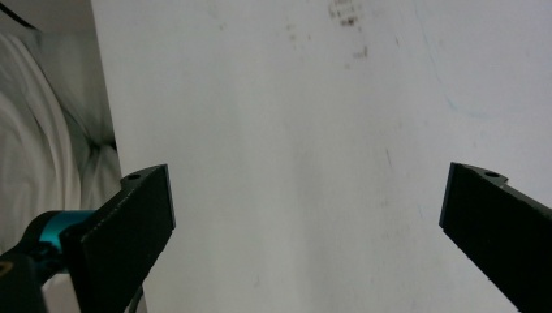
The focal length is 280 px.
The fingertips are 14.0 cm off the table.
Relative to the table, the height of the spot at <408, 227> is 0.0 cm.
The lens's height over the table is 25.3 cm.
